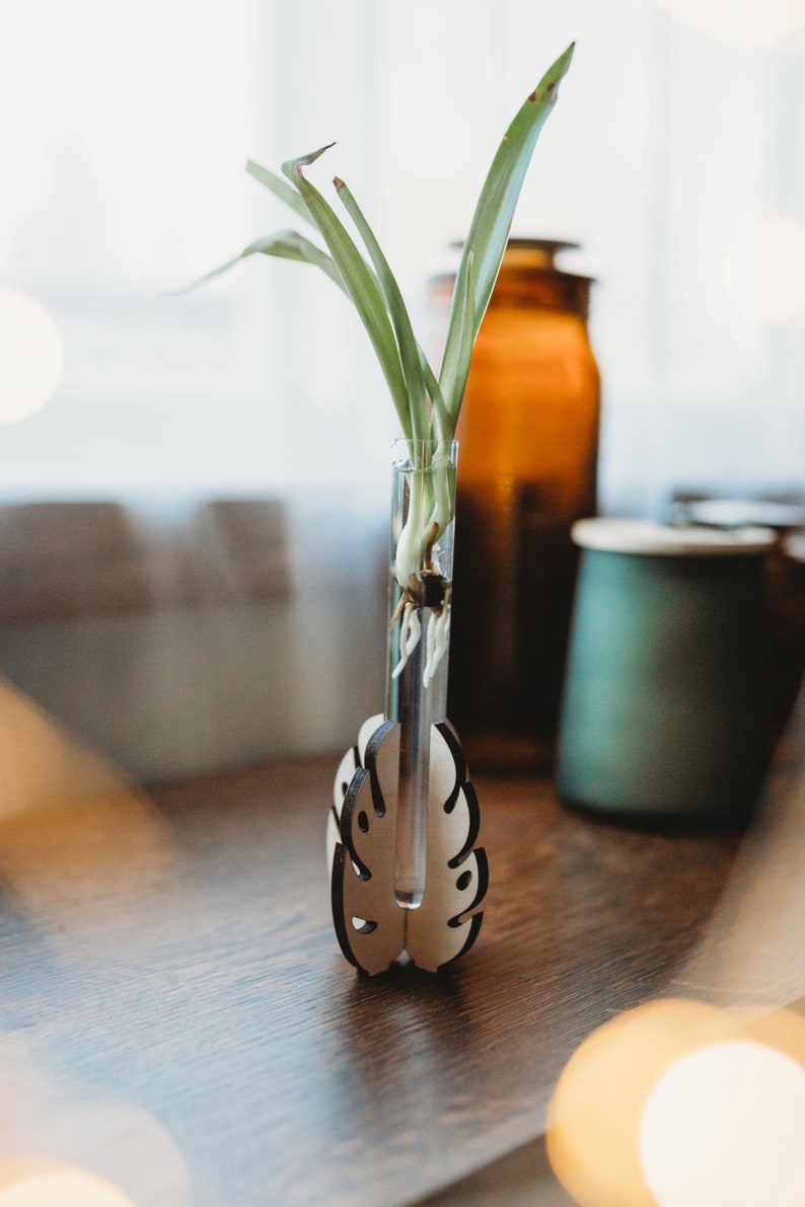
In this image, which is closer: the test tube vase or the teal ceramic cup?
The test tube vase
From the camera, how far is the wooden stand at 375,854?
About 19.4 in
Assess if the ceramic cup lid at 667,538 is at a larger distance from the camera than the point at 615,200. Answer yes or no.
No
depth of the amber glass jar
About 27.2 in
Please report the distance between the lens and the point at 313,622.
About 28.1 in
